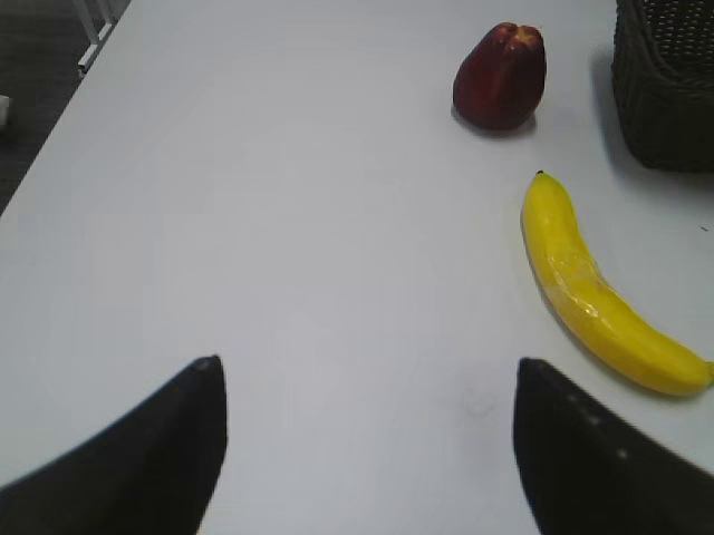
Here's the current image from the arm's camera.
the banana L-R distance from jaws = right: 152 millimeters
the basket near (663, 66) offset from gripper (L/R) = right: 208 millimeters
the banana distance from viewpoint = 364 millimeters
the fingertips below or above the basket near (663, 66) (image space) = below
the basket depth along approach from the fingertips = 308 millimeters
